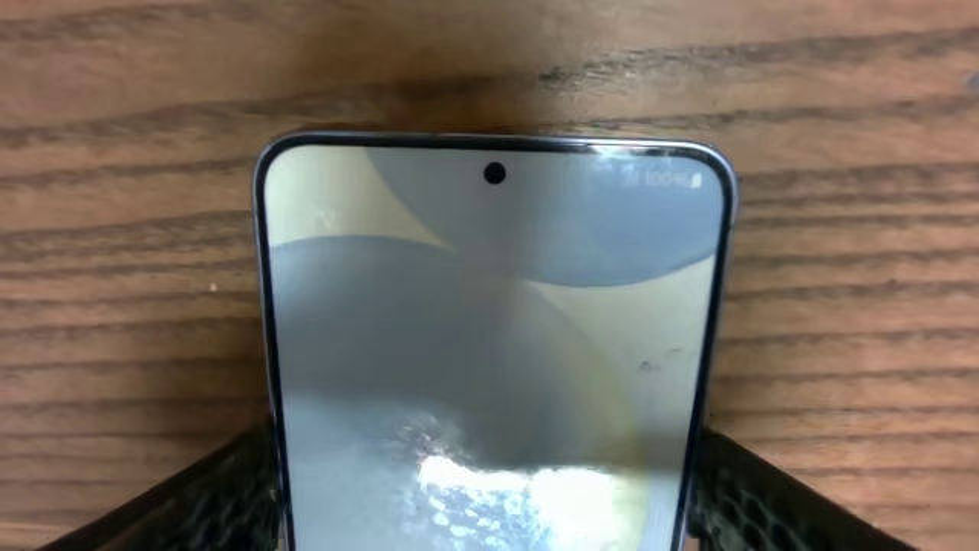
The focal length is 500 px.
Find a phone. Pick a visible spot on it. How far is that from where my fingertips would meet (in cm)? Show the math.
Where the fingertips would meet: at (485, 452), depth ~ 9.5 cm
Phone: at (494, 265), depth ~ 8.0 cm
Forward = object depth - fingertip depth = 8.0 - 9.5 = -1.5 cm
Right of the fingertips ~ 0.2 cm
Down from the fingertips ~ -3.5 cm
Distance = sqrt(forward**2 + right**2 + down**2) = sqrt((-1.5)**2 + 0.2**2 + (-3.5)**2) = 3.8 cm
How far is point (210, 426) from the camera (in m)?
0.095
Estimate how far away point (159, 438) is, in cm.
9.6
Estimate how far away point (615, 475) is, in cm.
9.1
